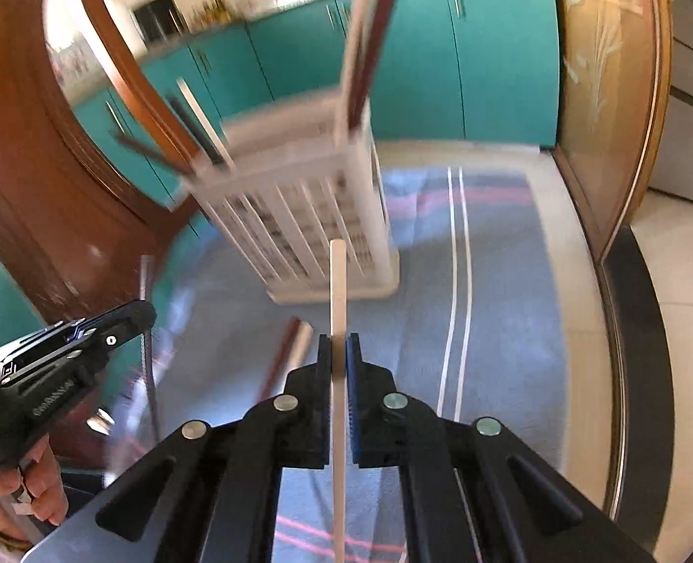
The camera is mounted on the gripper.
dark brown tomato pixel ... dark brown tomato not found
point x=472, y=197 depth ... 29.7 cm
